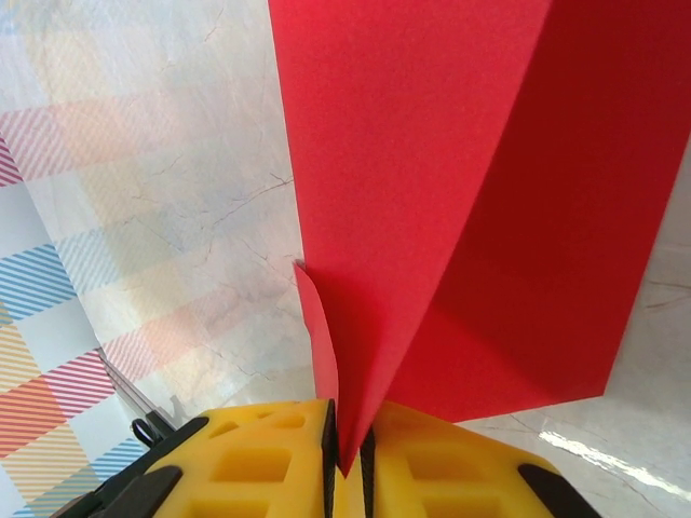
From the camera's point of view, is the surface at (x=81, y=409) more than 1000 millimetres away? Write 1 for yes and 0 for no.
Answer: 0
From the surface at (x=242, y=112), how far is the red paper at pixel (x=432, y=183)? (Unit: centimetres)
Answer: Around 7.8 centimetres, point to point.
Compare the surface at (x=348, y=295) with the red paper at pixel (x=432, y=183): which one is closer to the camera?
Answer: The nearer one is the red paper at pixel (x=432, y=183).
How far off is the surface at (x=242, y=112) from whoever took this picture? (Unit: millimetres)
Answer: Somewhere near 141 millimetres.
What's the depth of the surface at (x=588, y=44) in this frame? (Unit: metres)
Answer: The surface at (x=588, y=44) sits about 0.066 metres away.
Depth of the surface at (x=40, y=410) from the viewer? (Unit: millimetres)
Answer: Estimated at 611 millimetres.
